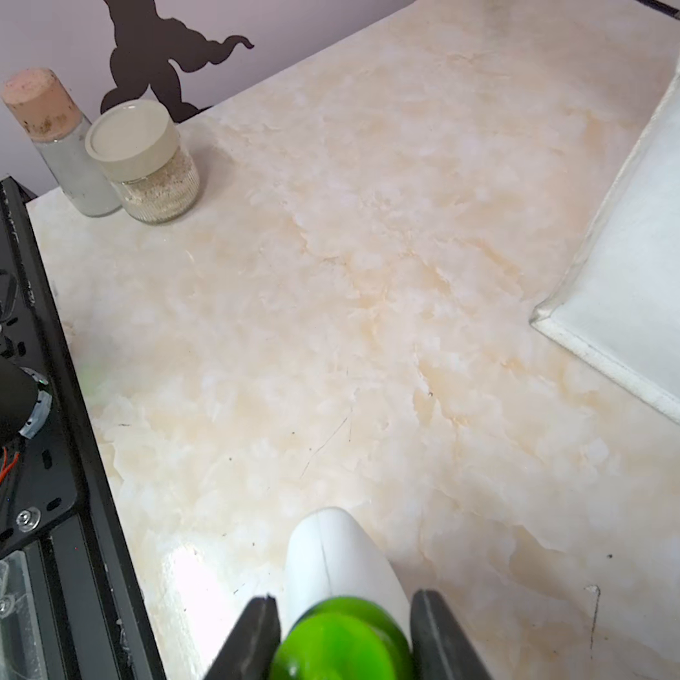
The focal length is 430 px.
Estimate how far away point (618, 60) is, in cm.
45.9
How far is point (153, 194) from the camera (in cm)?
40.6
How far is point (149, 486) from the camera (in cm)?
31.4
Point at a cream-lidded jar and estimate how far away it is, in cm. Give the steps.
Pixel: (136, 149)
Edges: (112, 183), (179, 139)
Span in the image = √((179 − 112)² + (183 − 139)²) = 80 px
Actual span ≈ 7.0 cm
Distance = focal length × actual span ÷ span in the image = 430 × 7.0 ÷ 80 = 37.6 cm
